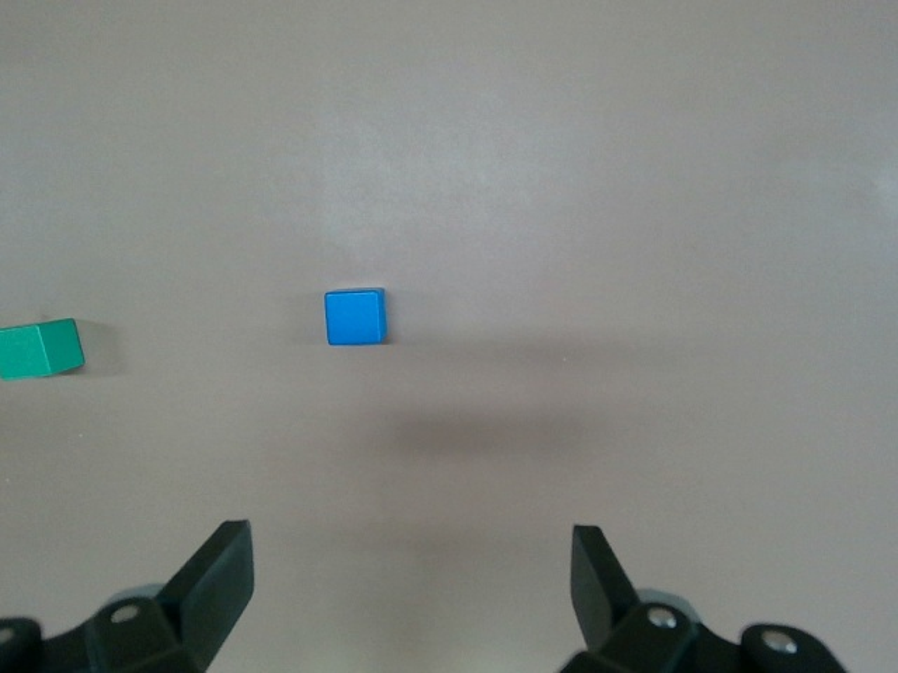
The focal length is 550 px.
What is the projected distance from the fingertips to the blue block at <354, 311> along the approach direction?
14 in
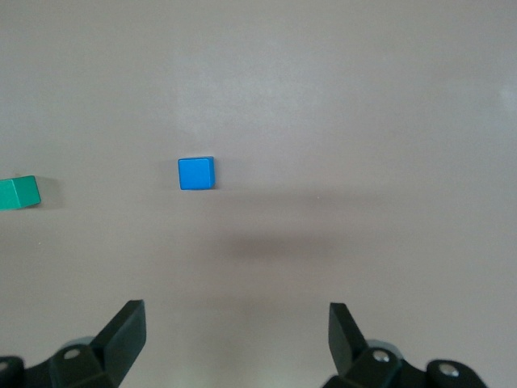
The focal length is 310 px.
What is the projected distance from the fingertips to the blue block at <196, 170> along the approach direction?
14 in
